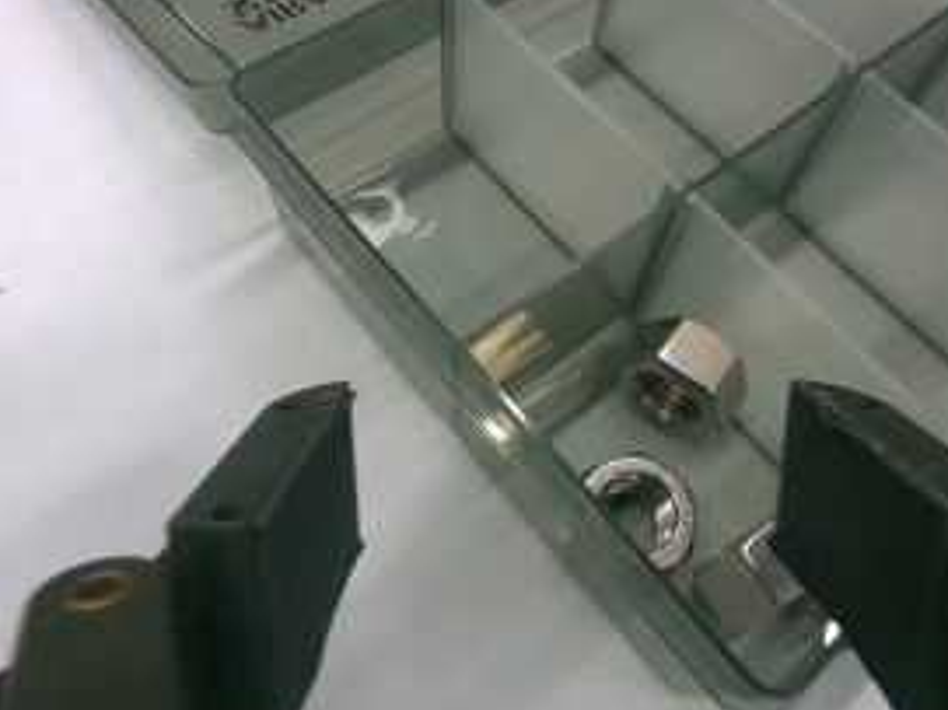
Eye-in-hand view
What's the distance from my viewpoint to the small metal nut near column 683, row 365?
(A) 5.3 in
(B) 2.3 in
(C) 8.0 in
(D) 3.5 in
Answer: A
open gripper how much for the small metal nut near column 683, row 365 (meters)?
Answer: 0.023 m.
